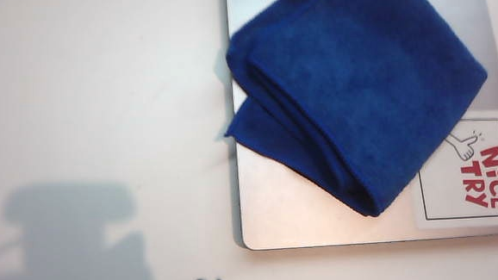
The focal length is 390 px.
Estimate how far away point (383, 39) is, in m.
0.306
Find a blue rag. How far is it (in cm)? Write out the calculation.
Pixel: (357, 77)
Opposite edges: (273, 157), (428, 2)
Apparent span = √((428 − 273)² + (157 − 2)²) = 219 px
Real span ≈ 16.8 cm
Depth = focal length × real span ÷ apparent span = 390 × 16.8 ÷ 219 = 29.9 cm
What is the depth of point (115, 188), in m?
0.304
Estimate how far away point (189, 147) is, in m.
0.315
